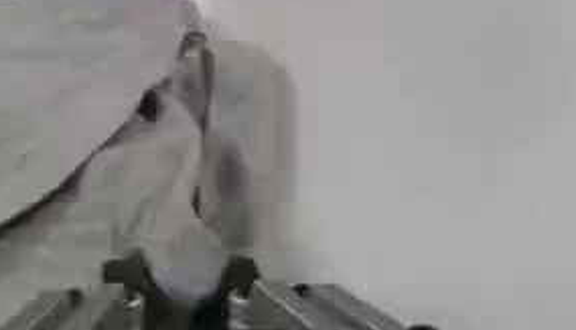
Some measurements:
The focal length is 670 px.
estimated 3D distance, the spot at (x=418, y=94) to the spot at (x=386, y=308) (inches) = 6.4
estimated 3D distance, the spot at (x=3, y=221) to the spot at (x=307, y=189) (inches) = 4.8
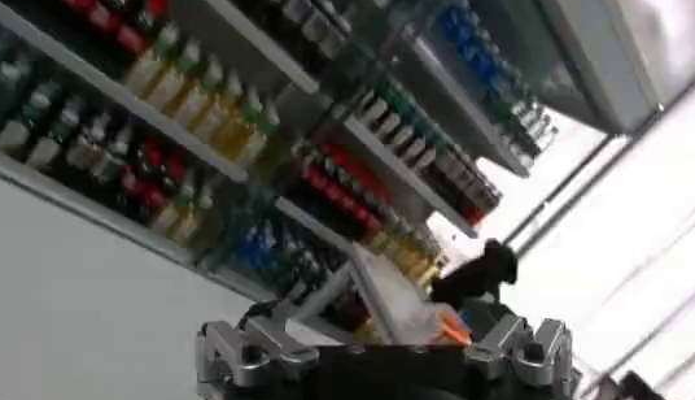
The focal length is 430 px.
estimated 3D distance, the spot at (x=302, y=46) to the spot at (x=221, y=220) (inches) = 24.0
estimated 3D distance, the spot at (x=99, y=104) to the spot at (x=636, y=217) (inches) = 121.4
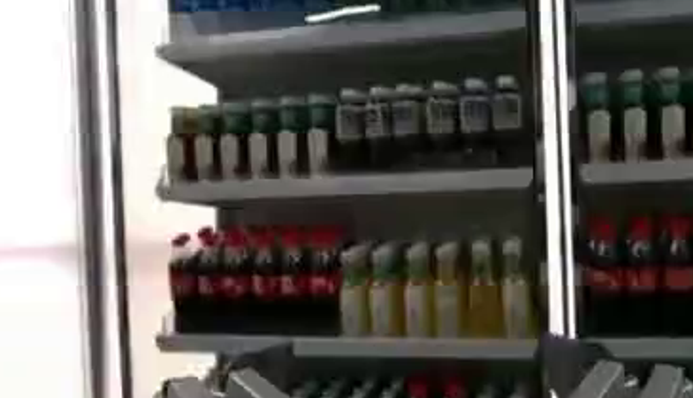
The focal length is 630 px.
estimated 3D distance, the spot at (x=290, y=71) to the spot at (x=33, y=376) (inches) = 65.4
estimated 3D distance, the spot at (x=374, y=381) to the spot at (x=503, y=119) (inches) = 27.8
